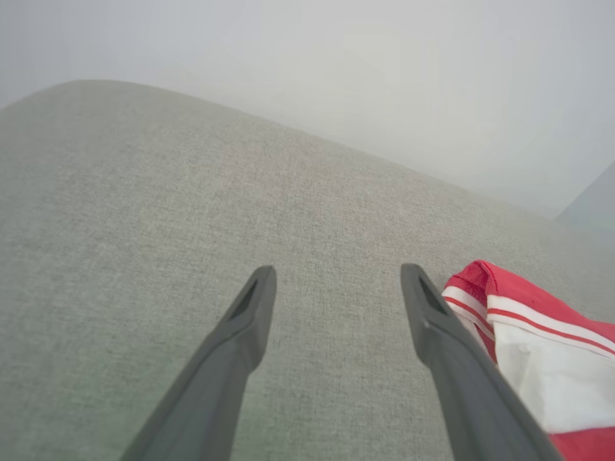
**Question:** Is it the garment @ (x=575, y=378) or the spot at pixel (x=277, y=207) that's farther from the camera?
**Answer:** From the camera's viewpoint, the farther of the garment @ (x=575, y=378) and the spot at pixel (x=277, y=207) is the spot at pixel (x=277, y=207).

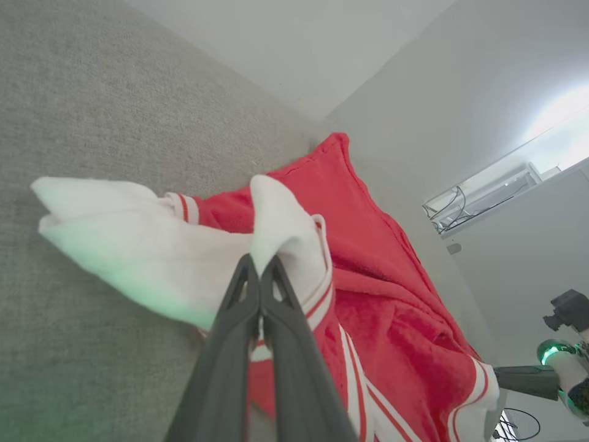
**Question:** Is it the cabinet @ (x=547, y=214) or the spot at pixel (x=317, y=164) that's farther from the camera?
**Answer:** From the camera's viewpoint, the farther of the cabinet @ (x=547, y=214) and the spot at pixel (x=317, y=164) is the cabinet @ (x=547, y=214).

